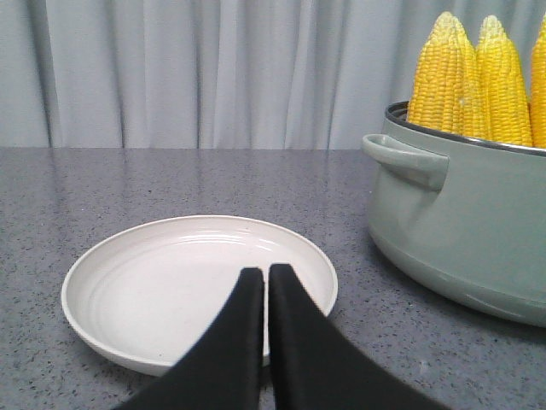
- Which sits closer to the camera, the white plate at (129, 291) or point (469, 52), in this frame?
- the white plate at (129, 291)
- Which sits closer to the camera, point (353, 336) or point (110, 390), in this frame?
- point (110, 390)
- Which sits closer to the camera, point (101, 318) or point (26, 396), in this frame?
- point (26, 396)
- Which sits closer to the camera, point (157, 132) or point (90, 286), in this frame?
- point (90, 286)
